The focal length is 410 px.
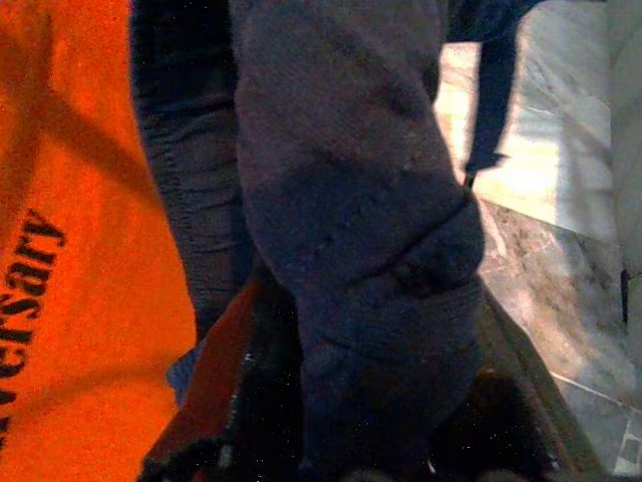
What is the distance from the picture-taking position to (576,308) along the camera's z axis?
2.453 feet

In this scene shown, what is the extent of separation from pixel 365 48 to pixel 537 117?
3.482 feet

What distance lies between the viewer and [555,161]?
897 mm

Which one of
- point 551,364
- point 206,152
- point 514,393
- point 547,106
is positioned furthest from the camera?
point 547,106

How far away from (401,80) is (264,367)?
0.149 feet

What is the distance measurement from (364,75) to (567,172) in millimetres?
989

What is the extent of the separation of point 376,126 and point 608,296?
885 mm

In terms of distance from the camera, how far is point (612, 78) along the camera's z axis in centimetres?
91.2

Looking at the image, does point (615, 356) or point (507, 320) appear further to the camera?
point (615, 356)

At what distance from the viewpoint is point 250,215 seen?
0.061 metres

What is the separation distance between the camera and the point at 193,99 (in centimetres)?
10.4

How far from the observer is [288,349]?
0.206 ft

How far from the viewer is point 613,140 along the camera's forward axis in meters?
0.862

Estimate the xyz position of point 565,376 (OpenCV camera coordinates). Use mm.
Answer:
(416, 238, 693)

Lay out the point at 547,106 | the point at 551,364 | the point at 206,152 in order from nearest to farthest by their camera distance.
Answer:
the point at 206,152, the point at 551,364, the point at 547,106

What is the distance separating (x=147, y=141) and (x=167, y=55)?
0.071 feet

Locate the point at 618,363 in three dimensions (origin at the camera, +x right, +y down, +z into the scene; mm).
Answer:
(511, 217, 700)

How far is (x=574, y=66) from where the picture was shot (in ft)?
3.338

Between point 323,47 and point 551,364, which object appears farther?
point 551,364

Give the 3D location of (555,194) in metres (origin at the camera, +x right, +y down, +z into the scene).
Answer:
(0.495, -0.092, 0.860)

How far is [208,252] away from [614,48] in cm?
116.2

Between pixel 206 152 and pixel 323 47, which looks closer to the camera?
pixel 323 47

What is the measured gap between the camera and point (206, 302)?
0.386 ft
